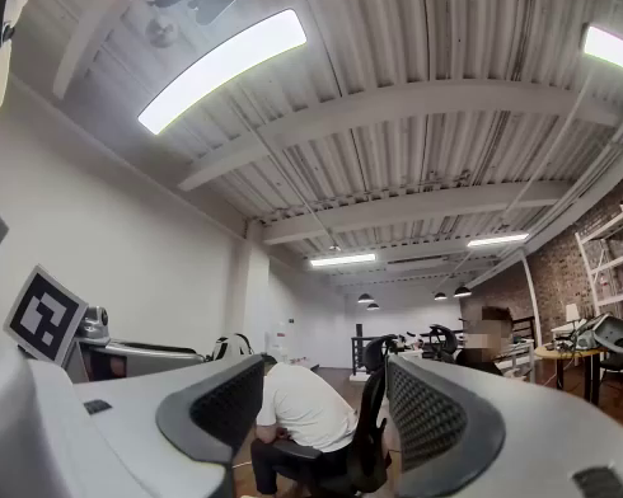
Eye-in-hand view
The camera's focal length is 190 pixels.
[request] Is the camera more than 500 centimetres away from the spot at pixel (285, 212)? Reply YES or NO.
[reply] NO
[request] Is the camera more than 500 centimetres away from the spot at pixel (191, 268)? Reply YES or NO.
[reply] NO
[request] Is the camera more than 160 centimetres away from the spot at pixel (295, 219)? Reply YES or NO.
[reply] YES
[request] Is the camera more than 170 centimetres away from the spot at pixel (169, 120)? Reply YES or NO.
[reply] NO
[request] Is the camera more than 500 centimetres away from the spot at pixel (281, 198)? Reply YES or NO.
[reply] NO
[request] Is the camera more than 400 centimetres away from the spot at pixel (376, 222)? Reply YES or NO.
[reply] NO
